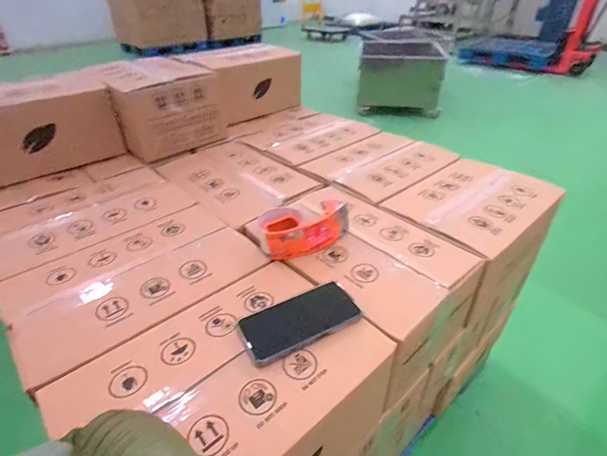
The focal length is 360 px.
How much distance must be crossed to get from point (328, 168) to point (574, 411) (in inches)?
45.08

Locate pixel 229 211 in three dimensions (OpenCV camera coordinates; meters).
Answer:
(-0.152, -0.033, 0.748)

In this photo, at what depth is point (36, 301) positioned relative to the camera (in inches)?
21.13

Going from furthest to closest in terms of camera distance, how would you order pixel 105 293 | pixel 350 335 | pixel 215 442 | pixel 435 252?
pixel 435 252
pixel 105 293
pixel 350 335
pixel 215 442

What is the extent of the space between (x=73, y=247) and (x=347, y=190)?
55.6 centimetres

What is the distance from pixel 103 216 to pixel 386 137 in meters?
0.776

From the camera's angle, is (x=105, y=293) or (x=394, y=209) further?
(x=394, y=209)

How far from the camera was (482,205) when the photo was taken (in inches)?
30.12

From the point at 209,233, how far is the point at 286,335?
283mm

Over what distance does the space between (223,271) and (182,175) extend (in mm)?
387

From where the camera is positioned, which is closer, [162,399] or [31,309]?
[162,399]

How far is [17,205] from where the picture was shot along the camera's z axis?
787 mm

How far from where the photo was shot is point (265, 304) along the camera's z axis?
53.4cm

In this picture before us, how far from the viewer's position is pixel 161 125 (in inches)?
36.81

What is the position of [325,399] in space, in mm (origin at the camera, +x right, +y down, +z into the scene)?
(26, 199, 421)

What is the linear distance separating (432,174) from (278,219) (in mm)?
444

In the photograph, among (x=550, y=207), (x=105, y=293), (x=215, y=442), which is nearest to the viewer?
(x=215, y=442)

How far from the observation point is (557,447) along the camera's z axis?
1.106m

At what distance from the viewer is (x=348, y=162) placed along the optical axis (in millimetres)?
938

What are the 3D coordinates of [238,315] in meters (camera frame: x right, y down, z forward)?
(-0.094, 0.126, 0.521)

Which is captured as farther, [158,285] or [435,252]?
[435,252]

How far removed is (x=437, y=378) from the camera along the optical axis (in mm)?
741

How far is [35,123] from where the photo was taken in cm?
87.9
